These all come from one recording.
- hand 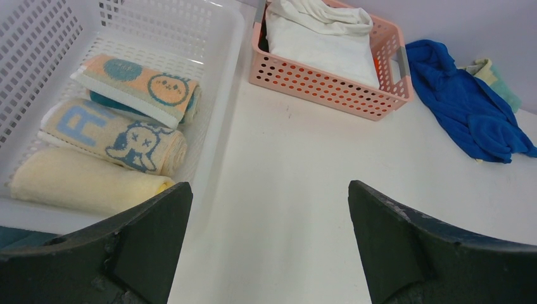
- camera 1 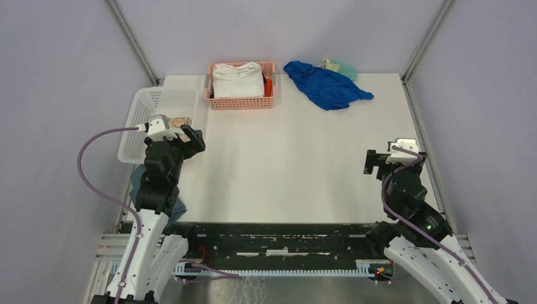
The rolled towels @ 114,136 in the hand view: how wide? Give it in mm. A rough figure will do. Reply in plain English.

Best guess: 54mm.

